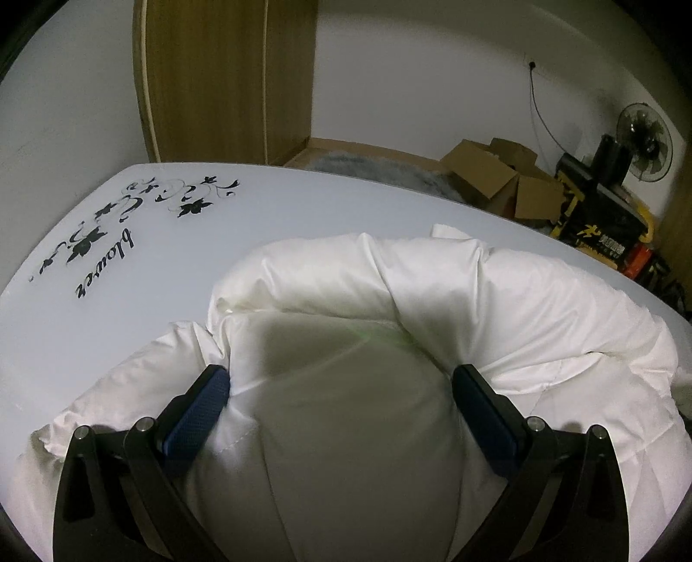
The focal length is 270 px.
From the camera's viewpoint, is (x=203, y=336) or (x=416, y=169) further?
(x=416, y=169)

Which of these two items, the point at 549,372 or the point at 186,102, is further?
the point at 186,102

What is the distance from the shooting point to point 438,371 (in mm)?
126

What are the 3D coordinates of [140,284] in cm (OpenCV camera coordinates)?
(-16.4, -0.4, 17.4)

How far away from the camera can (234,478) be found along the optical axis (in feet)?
0.259

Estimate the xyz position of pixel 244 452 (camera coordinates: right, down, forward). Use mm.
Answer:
(-40, 67, 89)

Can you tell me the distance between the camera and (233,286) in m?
0.137

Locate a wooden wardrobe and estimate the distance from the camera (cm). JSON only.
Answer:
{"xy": [225, 78], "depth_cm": 53.8}

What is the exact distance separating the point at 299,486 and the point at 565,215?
4.784 ft

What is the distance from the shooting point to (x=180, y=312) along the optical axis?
0.161m

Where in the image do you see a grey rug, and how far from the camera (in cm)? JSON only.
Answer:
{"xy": [368, 164], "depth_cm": 122.5}

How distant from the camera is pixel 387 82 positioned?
1041 mm

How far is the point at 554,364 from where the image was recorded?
0.386 ft

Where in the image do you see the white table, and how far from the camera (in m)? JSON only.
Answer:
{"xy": [302, 202], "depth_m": 0.259}

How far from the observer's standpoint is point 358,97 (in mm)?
1140

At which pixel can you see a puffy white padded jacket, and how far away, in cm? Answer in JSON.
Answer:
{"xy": [432, 294], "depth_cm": 12.7}

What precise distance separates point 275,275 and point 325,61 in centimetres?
147.9

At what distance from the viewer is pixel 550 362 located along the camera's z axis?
0.119 meters

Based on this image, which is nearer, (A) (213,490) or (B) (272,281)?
(A) (213,490)

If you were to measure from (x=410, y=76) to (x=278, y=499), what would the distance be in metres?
1.507

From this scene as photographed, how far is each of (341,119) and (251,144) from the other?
27.09 inches
